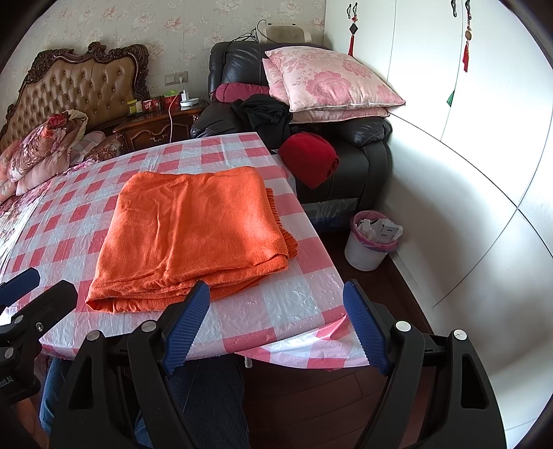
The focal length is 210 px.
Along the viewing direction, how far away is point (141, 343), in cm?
roughly 5.7 centimetres
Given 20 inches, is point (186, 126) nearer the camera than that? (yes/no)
no
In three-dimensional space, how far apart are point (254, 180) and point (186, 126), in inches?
roughly 39.7 inches
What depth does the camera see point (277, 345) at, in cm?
roughly 25.7 centimetres
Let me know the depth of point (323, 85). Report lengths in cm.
roughly 69.2 centimetres
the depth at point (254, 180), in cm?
roughly 32.0 centimetres
